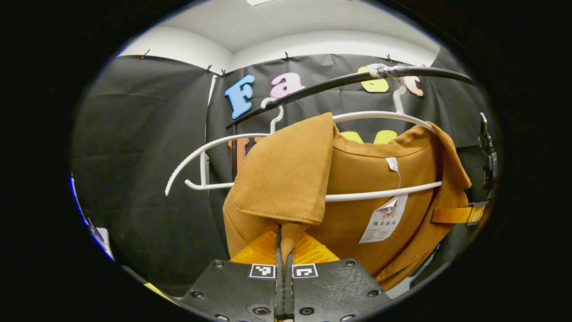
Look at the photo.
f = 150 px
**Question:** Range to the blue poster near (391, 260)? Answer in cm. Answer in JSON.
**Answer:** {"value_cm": null}

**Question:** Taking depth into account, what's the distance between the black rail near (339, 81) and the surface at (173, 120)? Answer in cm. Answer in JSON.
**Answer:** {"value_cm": 90.9}

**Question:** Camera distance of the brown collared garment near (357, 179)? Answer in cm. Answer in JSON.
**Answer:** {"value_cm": 13.3}

